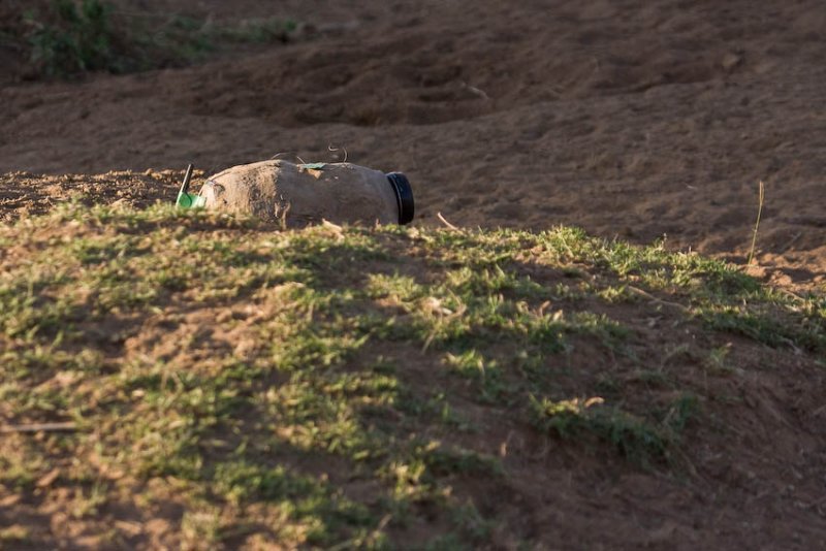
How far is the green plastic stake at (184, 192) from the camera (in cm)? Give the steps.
Edge pixels: (193, 164), (178, 207)
True size ≈ 19.1 cm
Size in the image = √((193 - 178)² + (207 - 164)²) = 46 px
Focal length ≈ 2300 px
Distance = focal length · true size / size in the image = 2300 · 19.1 / 46 = 955.0 cm
